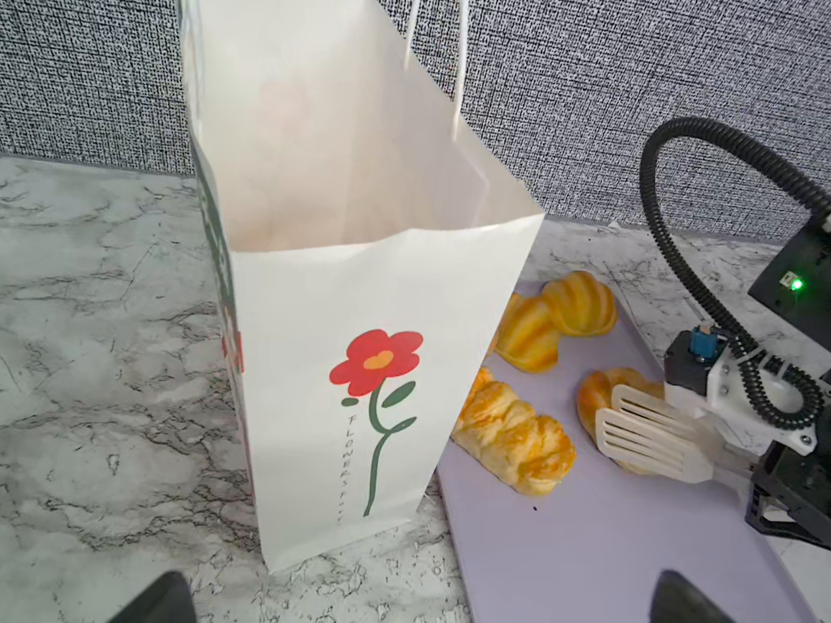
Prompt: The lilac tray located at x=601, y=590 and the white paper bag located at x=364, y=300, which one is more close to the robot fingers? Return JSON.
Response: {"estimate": "white paper bag"}

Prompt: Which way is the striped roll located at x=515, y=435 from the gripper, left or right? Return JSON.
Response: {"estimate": "right"}

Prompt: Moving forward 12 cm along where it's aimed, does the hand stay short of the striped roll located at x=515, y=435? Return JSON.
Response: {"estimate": true}

